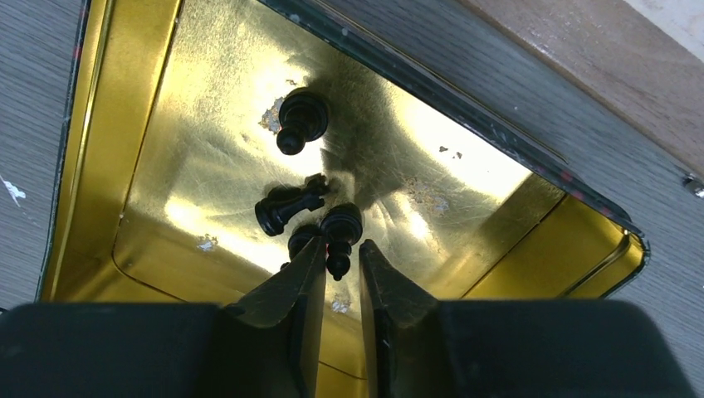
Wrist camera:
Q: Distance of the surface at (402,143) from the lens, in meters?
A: 0.147
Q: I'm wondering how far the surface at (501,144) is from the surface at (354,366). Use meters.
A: 0.172
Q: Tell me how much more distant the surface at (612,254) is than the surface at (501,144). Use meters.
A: 0.022
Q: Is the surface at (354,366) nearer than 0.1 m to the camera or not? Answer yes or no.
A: No.
